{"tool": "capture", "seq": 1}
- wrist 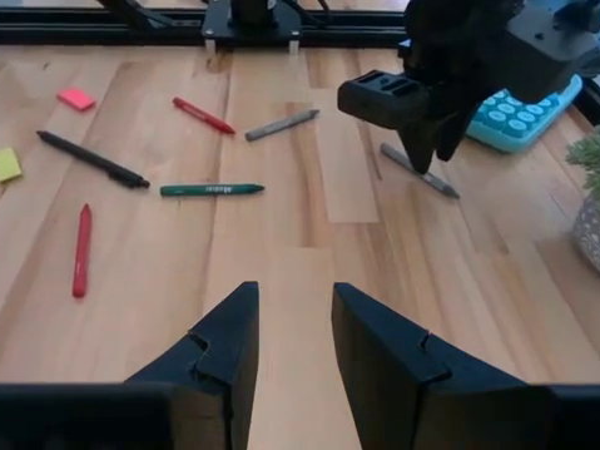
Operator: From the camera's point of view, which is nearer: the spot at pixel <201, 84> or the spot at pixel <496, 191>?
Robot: spot at pixel <496, 191>
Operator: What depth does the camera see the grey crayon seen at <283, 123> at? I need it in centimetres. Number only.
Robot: 41.6
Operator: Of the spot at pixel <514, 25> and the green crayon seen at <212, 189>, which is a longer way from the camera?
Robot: green crayon seen at <212, 189>
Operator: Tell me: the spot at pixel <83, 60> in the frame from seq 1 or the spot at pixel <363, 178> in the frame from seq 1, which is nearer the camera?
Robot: spot at pixel <363, 178> in the frame from seq 1
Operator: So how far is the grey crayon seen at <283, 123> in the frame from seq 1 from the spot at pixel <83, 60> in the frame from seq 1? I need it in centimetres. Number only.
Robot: 27.9
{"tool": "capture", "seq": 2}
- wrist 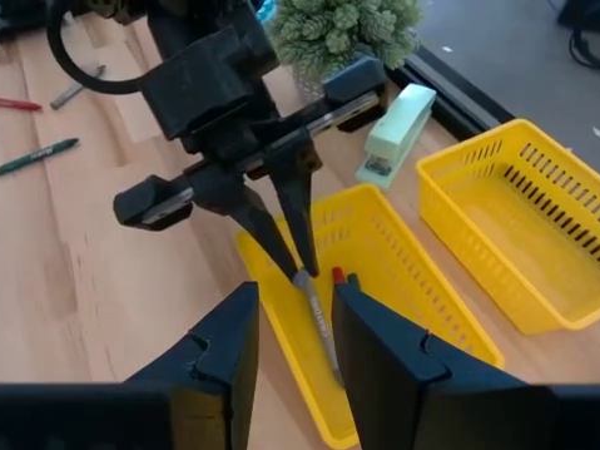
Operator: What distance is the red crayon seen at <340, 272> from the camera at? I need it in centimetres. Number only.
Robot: 32.7
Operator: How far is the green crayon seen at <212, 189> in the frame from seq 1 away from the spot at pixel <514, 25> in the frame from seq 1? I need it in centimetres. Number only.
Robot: 23.9
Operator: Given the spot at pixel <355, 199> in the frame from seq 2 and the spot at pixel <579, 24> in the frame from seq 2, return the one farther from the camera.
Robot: spot at pixel <579, 24> in the frame from seq 2
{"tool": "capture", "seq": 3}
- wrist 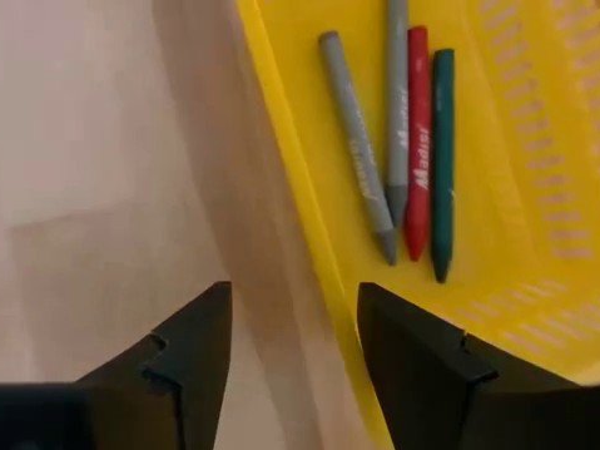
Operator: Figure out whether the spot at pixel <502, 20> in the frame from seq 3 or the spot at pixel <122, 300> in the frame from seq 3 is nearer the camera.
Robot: spot at pixel <122, 300> in the frame from seq 3
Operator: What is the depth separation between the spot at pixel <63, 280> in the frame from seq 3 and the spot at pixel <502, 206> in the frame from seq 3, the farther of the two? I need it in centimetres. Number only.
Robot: 3.5
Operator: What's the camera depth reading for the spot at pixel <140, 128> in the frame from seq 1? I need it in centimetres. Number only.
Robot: 39.8
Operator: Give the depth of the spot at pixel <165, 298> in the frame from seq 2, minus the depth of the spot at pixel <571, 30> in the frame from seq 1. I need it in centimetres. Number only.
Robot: 5.4
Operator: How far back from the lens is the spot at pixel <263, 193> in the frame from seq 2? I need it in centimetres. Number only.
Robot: 38.5
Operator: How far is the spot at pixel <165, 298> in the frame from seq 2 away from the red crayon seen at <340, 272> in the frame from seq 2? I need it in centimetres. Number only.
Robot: 14.0
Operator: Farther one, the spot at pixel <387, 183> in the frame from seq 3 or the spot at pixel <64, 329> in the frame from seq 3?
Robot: spot at pixel <387, 183> in the frame from seq 3
